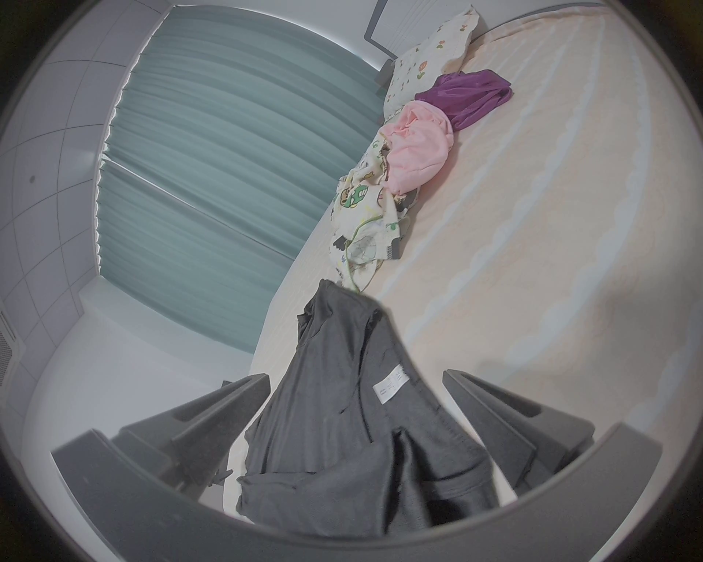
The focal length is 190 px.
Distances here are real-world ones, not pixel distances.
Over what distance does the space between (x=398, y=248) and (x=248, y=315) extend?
7.211 ft

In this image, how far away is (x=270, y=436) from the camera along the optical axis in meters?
0.30

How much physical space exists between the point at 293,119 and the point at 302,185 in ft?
1.67

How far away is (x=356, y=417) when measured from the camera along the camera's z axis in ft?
0.56

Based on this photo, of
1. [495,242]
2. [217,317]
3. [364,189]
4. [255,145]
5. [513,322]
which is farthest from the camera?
[217,317]

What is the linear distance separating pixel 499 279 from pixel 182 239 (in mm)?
2154

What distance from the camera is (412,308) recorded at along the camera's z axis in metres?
0.18

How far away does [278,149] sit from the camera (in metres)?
1.18

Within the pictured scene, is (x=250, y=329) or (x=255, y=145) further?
(x=250, y=329)

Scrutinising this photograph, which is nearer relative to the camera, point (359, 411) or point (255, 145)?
point (359, 411)

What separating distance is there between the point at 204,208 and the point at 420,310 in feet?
5.97

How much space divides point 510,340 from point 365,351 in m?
0.15

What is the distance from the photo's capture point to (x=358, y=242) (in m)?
0.26

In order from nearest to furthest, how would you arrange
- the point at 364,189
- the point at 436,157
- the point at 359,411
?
the point at 359,411 → the point at 436,157 → the point at 364,189

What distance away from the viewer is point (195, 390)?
1568 mm

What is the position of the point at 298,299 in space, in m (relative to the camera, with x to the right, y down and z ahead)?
(-0.178, 0.064, 0.633)

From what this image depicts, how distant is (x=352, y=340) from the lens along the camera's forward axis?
23.7 cm

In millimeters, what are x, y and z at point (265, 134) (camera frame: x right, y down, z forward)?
(-631, -1078, 1107)

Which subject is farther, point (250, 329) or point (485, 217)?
point (250, 329)

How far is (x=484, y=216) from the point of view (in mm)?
151

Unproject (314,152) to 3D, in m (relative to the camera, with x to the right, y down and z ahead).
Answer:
(-0.270, -0.958, 1.236)

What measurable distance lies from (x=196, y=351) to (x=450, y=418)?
2756 mm

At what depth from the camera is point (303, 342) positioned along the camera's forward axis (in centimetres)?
38.1
